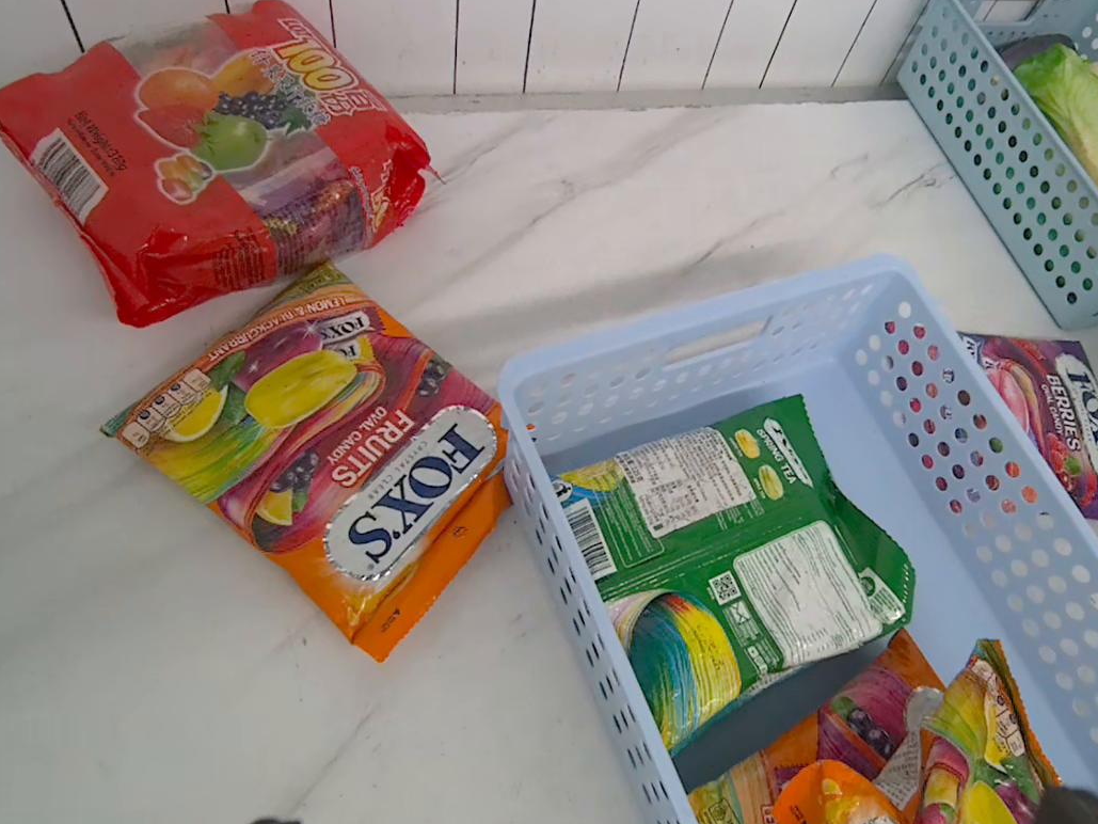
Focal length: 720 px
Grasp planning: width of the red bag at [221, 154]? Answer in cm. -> around 15.5 centimeters
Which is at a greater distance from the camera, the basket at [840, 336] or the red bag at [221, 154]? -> the basket
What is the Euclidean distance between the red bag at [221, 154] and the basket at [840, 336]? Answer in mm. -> around 353 millimeters
